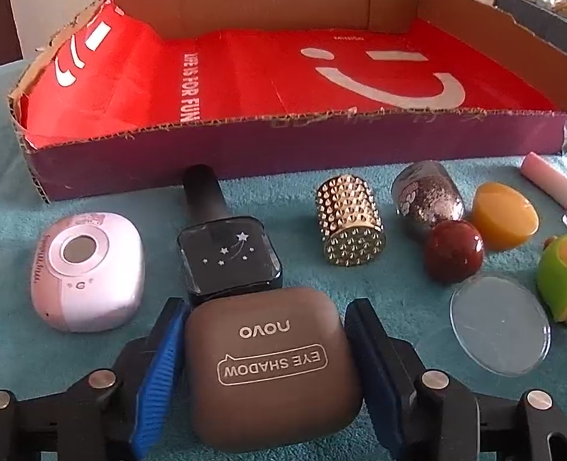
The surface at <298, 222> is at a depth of 0.17 m.
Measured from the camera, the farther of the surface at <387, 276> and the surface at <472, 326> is the surface at <387, 276>.
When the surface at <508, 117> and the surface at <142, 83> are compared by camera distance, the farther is the surface at <142, 83>.
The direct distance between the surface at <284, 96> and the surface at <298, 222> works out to 0.12 m.
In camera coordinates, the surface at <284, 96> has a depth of 0.24 m.
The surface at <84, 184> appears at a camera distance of 0.16 m.
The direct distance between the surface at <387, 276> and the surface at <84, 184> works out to 0.15 m.
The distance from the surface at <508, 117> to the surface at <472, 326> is 0.14 m.
